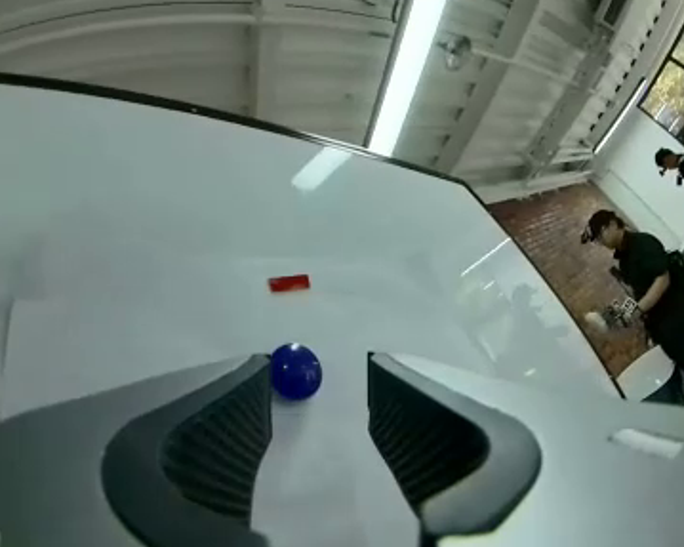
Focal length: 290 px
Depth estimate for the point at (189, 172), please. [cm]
19.9 centimetres, roughly.
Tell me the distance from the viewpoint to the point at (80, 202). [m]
The depth is 0.134 metres.
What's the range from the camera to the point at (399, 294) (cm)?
24.2 centimetres.
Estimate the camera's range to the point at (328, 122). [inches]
Somewhere near 64.1 inches.
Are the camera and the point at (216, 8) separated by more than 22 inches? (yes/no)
yes
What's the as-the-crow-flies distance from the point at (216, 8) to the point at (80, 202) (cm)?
Somewhere around 133.1 centimetres.
